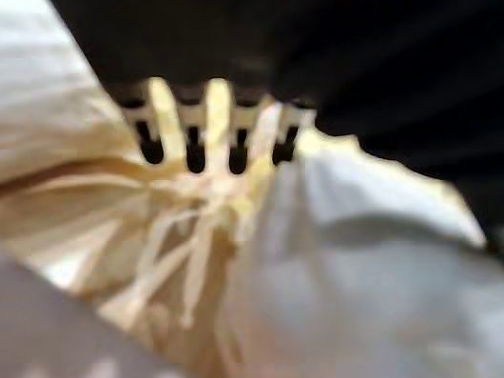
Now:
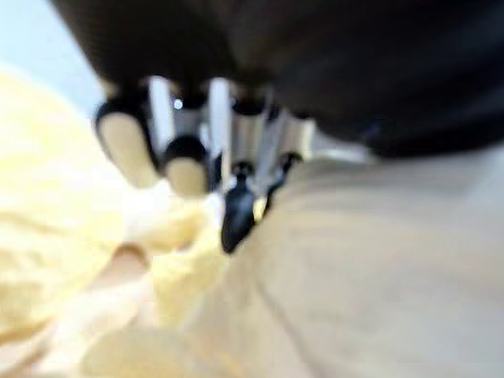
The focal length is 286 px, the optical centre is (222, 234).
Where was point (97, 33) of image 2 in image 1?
on the gripper
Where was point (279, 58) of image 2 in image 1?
on the gripper
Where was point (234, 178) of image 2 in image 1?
on the gripper
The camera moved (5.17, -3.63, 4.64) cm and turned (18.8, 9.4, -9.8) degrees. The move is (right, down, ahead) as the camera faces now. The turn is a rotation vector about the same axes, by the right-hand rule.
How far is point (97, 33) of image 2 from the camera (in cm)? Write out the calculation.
Same point in image 1: it moves with the camera, so can't triangulate
Estimated depth: about 6.4 cm
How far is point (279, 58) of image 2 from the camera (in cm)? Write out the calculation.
Same point in image 1: it moves with the camera, so can't triangulate
Estimated depth: about 5.9 cm
